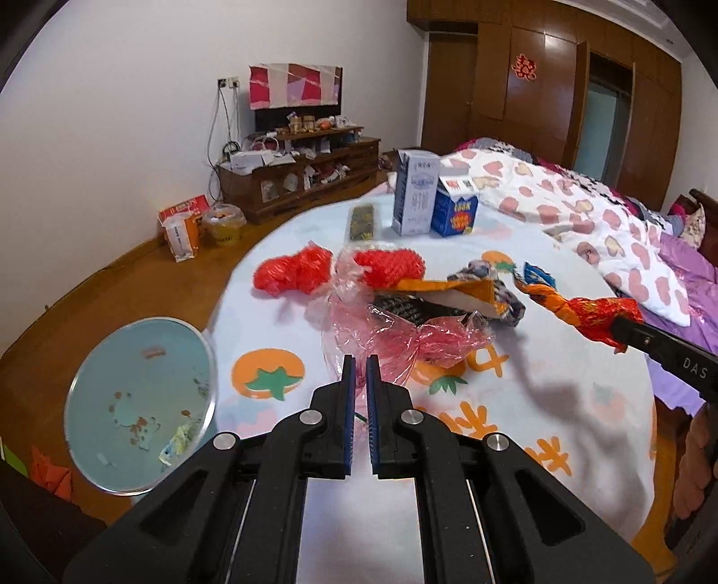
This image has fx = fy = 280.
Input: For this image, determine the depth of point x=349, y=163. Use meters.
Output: Around 2.275 m.
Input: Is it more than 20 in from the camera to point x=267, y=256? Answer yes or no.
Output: No
